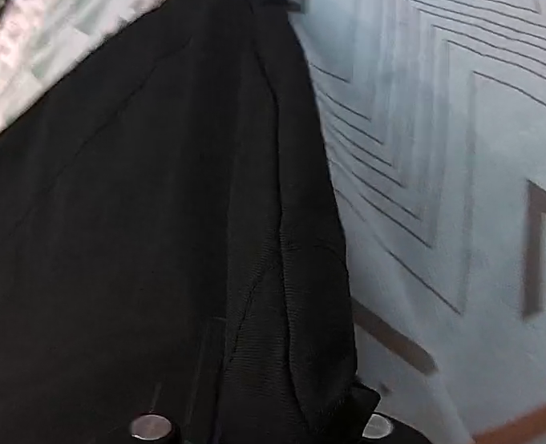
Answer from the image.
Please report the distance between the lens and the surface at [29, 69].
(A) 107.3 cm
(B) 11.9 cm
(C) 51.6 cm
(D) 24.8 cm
(C)

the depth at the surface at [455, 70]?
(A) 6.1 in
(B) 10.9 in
(A)

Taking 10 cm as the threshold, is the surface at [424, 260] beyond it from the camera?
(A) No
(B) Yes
(B)

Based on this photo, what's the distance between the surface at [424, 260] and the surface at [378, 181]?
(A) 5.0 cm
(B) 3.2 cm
(B)

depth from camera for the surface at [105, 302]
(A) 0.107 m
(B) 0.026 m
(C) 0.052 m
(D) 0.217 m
(D)

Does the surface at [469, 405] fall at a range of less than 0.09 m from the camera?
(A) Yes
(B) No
(B)

